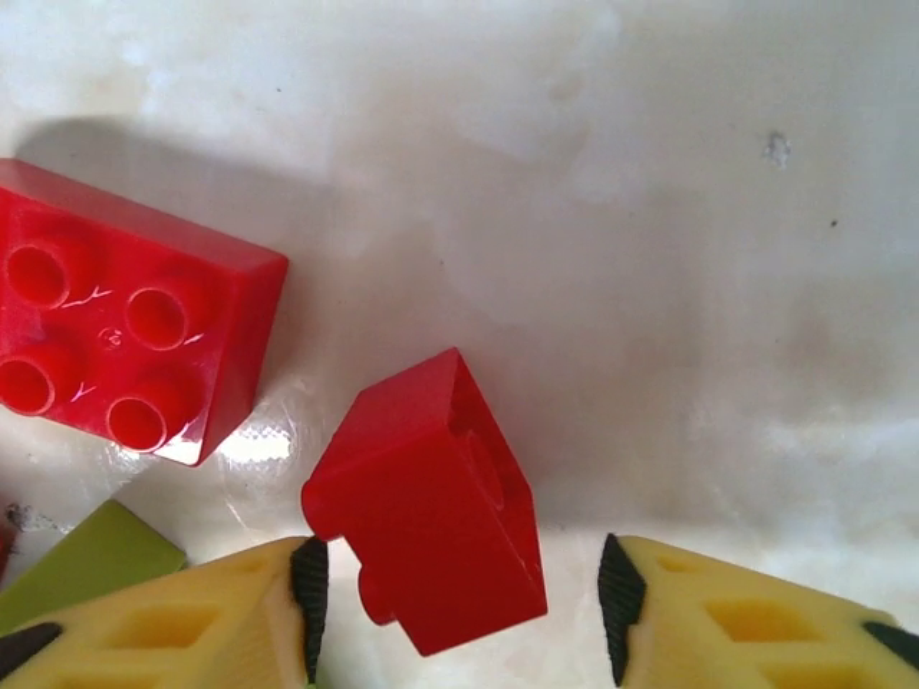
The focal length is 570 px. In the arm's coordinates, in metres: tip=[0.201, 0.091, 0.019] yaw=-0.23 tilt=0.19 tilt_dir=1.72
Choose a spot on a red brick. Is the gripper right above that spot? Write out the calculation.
Red brick: pixel (424, 503)
Going straight down, the gripper lands at: (463, 563)
Gap right in the picture ≈ -0.004 m
Gap up in the picture ≈ 0.021 m
Picture right, in the arm's axes = (cos(yaw), sin(yaw)) = (cos(-0.23), sin(-0.23)) = (0.974, -0.228)
Picture up, in the arm's axes = (-sin(yaw), cos(yaw)) = (0.228, 0.974)
Move = gap right * picture right + gap up * picture up = -0.004 * (0.974, -0.228) + 0.021 * (0.228, 0.974) = (0.001, 0.021) m
Target = tip + move = (0.201, 0.091) + (0.001, 0.021) = (0.202, 0.112) m
Length of the move = sqrt(0.001^2 + 0.021^2) = 0.021 m
Lined up (within 0.02 m)? 0.021 >= 0.02, so no
